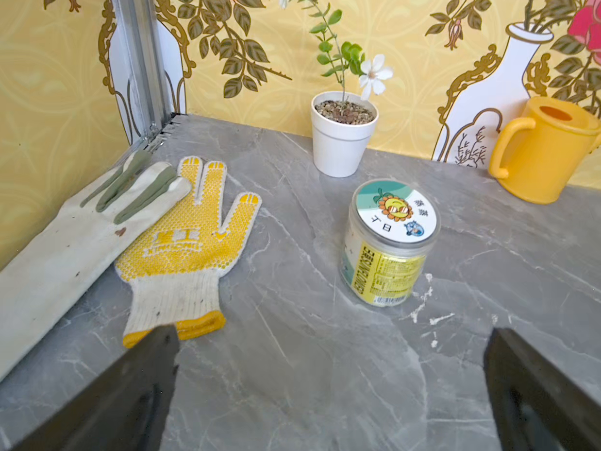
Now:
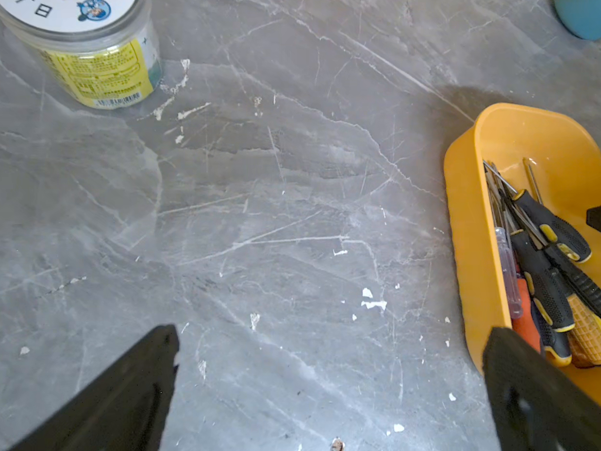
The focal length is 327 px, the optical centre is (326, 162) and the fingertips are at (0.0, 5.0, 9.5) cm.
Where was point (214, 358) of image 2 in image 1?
out of view
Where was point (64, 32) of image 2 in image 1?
[399, 241]
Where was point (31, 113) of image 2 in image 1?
[328, 301]
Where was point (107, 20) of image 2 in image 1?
[422, 237]
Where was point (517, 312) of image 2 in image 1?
out of view
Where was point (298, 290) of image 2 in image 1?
out of view
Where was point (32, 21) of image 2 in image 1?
[382, 233]
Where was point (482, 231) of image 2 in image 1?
out of view
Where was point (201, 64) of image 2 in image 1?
[440, 279]
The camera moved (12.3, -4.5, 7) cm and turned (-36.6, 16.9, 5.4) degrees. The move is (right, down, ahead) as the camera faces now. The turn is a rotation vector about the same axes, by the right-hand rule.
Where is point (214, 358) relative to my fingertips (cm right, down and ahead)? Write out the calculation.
In image 1: out of view, so can't triangulate
Depth by eye ~ 22.5 cm
Right of the camera ~ -7.7 cm
Down from the camera ~ 12.7 cm
Offset = (right, down, depth) - fingertips = (-7.7, 12.7, 22.5) - (0.0, 5.0, 9.5) = (-7.7, 7.7, 13.0) cm
Between the fingers? no
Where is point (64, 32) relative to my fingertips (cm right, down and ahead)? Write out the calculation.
In image 1: (399, 241)
Lens distortion: small
Without the rotation = (399, 241) rotated by (36.6, -16.9, -5.4) degrees = (296, 19)
Shift in x = 296 - 64 = 232 px
Pixels from centre = 296 - 326 = -30 px
Depth = (focal length * move right - pixels from centre * move ahead) / shift = (327 * 12.3 - (-30) * 7) / 232 = (4022.1 - (-210)) / 232 = 4232.1 / 232 = 18.2 cm
Right of the camera ~ -14.7 cm
Down from the camera ~ -6.7 cm
Offset = (right, down, depth) - fingertips = (-14.7, -6.7, 18.2) - (0.0, 5.0, 9.5) = (-14.7, -11.7, 8.7) cm
Between the fingers? no
